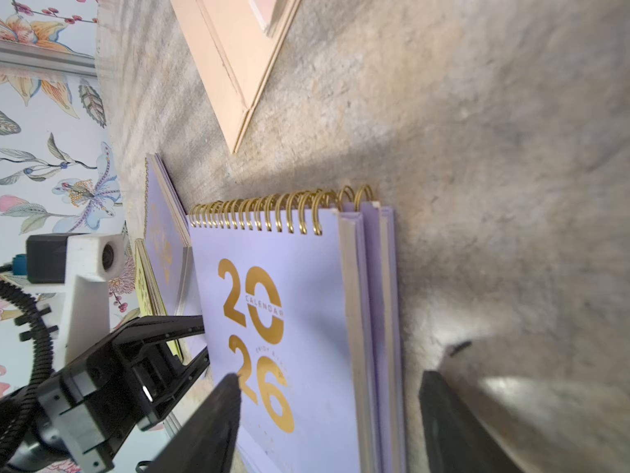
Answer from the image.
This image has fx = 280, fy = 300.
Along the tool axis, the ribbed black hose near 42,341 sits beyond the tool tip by 0.078 m.
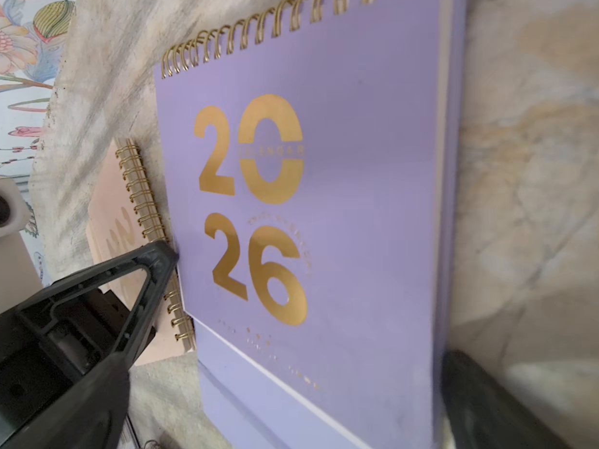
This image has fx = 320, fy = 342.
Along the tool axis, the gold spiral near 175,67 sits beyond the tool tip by 0.104 m.
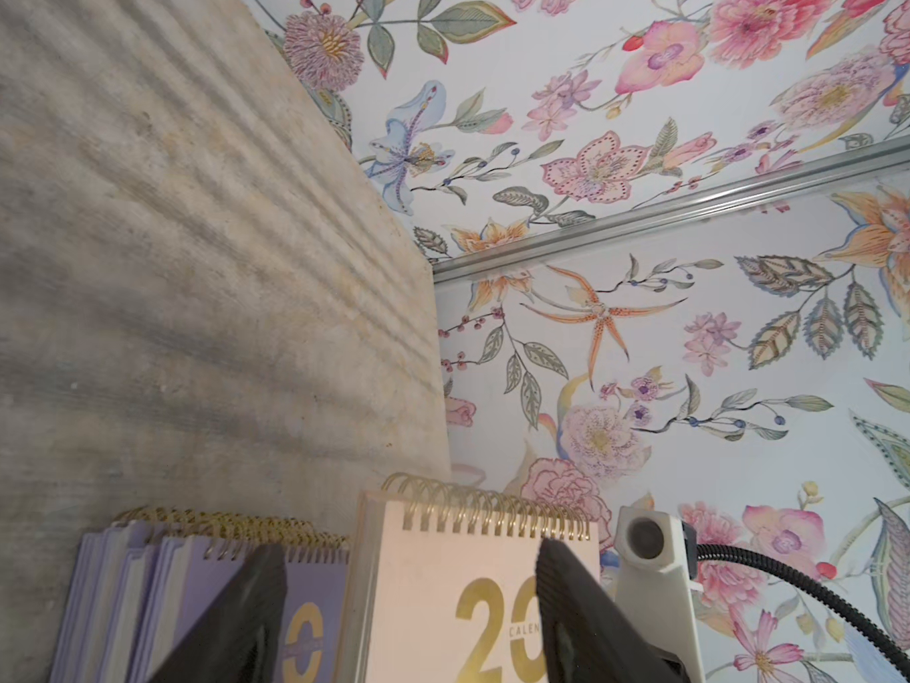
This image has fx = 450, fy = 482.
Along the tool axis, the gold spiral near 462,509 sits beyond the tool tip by 0.063 m.
